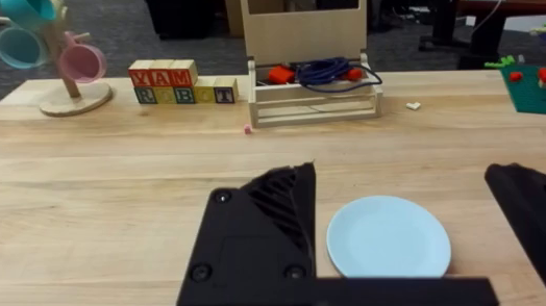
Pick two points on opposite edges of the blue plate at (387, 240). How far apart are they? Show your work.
Actual size ≈ 11.4 cm
Edges: (327, 236), (447, 236)
Size in the image = 447 - 327 = 120 px
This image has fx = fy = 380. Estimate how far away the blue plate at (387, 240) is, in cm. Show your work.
Depth = focal length · actual size / size in the image = 380 · 11.4 / 120 = 36.1 cm
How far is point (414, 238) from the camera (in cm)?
36.3
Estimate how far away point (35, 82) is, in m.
0.657
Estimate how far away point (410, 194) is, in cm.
41.9
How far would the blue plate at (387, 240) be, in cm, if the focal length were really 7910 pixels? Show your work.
Depth = focal length · actual size / size in the image = 7910 · 11.4 / 120 = 751.5 cm
